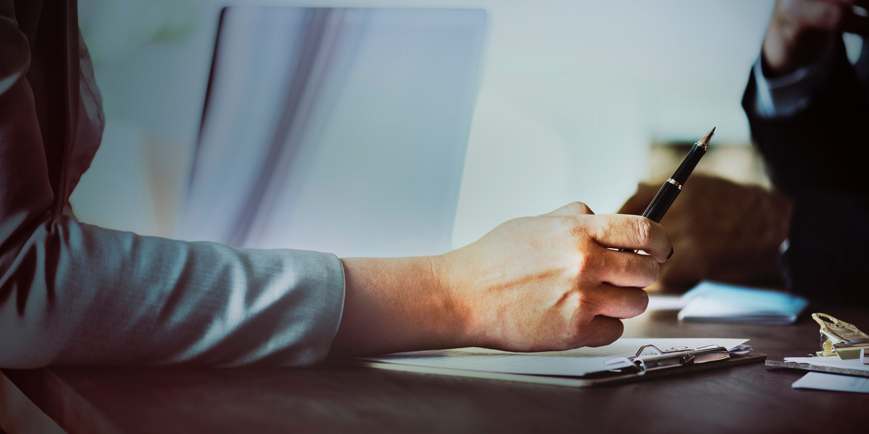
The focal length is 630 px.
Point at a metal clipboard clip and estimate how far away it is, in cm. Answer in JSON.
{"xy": [673, 358], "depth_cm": 41.0}
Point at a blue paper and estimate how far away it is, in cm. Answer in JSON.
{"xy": [740, 305], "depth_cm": 73.8}
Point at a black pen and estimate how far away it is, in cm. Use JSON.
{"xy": [676, 181], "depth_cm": 45.3}
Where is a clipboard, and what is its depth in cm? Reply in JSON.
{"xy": [609, 377], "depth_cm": 37.1}
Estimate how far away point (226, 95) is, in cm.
76.3
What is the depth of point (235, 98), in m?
0.763
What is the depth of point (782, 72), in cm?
110.0
